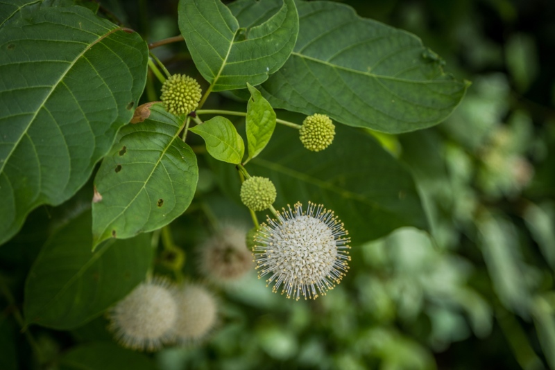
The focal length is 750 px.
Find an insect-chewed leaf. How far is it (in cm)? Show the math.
Pixel: (143, 179)
Opposite edges: (96, 244), (177, 118)
Size in the image = sqrt((177 - 96)^2 + (244 - 118)^2) = 150 px
Real size ≈ 4.7 cm
Distance from the camera = focal length * real size / size in the image = 750 * 4.7 / 150 = 23.5 cm
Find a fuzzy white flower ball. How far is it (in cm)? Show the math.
Pixel: (302, 251)
Opposite edges: (256, 268), (347, 233)
Size in the image = sqrt((347 - 256)^2 + (268 - 233)^2) = 97 px
Real size ≈ 3.4 cm
Distance from the camera = focal length * real size / size in the image = 750 * 3.4 / 97 = 26.3 cm
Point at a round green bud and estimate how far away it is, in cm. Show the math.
Pixel: (180, 94)
Opposite edges: (173, 113), (189, 77)
Size in the image = sqrt((189 - 173)^2 + (113 - 77)^2) = 39 px
Real size ≈ 1.3 cm
Distance from the camera = focal length * real size / size in the image = 750 * 1.3 / 39 = 25.0 cm
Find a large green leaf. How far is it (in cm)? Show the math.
Pixel: (338, 181)
Opposite edges: (211, 162), (421, 206)
Size in the image = sqrt((421 - 211)^2 + (206 - 162)^2) = 215 px
Real size ≈ 8.7 cm
Distance from the camera = focal length * real size / size in the image = 750 * 8.7 / 215 = 30.3 cm
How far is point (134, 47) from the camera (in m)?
0.241
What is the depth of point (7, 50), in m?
0.230
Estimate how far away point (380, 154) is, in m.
0.309
